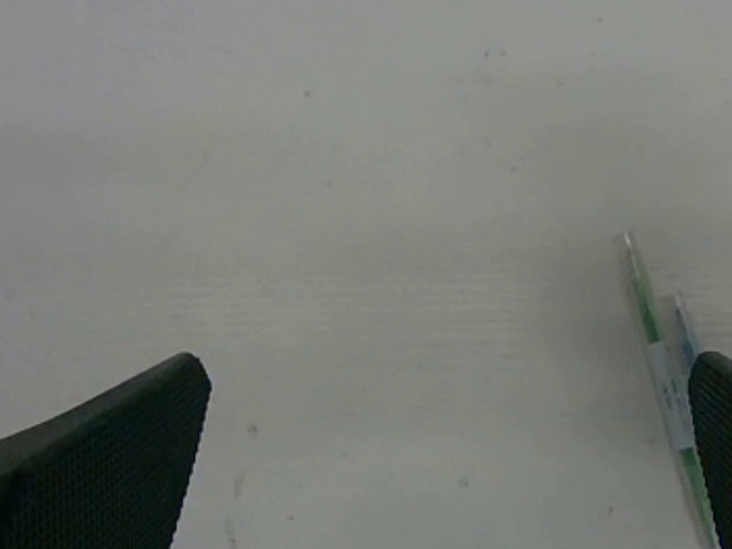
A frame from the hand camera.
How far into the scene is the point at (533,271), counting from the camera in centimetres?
35.9 centimetres

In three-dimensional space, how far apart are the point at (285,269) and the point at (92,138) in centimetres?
10.4 centimetres

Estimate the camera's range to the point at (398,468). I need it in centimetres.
34.4 centimetres

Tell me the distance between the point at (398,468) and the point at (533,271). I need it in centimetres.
10.5 centimetres

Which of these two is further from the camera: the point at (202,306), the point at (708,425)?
The point at (202,306)

